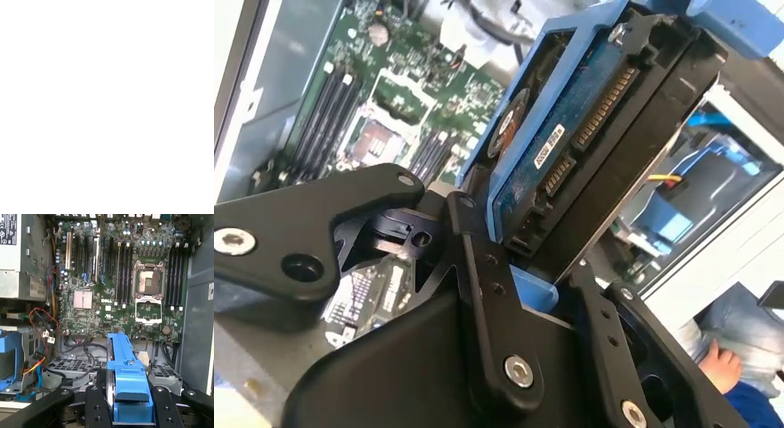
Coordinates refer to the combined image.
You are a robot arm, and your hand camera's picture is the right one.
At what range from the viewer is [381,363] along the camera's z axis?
65 mm

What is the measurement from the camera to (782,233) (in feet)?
1.856

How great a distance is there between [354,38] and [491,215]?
0.348 metres

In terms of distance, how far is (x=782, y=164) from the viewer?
302 mm

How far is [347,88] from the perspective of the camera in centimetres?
39.7

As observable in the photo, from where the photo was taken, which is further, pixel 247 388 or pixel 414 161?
pixel 414 161

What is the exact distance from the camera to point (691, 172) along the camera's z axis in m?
0.397

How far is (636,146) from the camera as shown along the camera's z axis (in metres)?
0.097

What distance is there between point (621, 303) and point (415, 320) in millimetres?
73

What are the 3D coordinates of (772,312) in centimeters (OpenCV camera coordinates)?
(70.2, 25.6, 89.0)

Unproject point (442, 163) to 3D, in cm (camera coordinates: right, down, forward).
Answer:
(-6.9, -6.2, 44.5)

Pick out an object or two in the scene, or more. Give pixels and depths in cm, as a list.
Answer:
- disk (570, 144): 10.4 cm

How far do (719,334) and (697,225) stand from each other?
893mm

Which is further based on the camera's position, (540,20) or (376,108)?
(376,108)

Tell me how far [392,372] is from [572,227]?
6.5 cm

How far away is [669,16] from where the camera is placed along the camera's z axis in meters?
0.091

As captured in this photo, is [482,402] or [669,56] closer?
[482,402]

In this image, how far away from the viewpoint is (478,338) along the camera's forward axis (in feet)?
0.235
